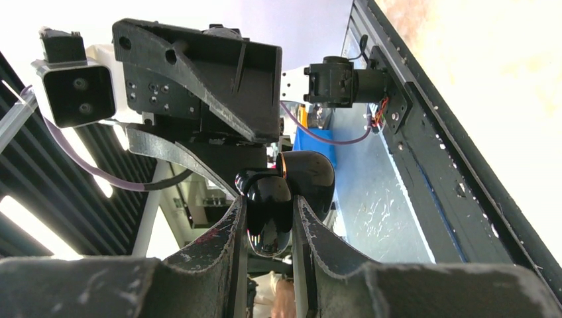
Prompt: From the camera, how far is point (x=327, y=73)?
Response: approximately 49.2 cm

Prompt: Point (x=520, y=114) — depth?
Response: approximately 26.9 cm

Prompt: Point (x=458, y=145) — depth?
Response: approximately 35.7 cm

Prompt: Find the distance between point (x=279, y=226) and the camera.
Response: approximately 13.3 cm

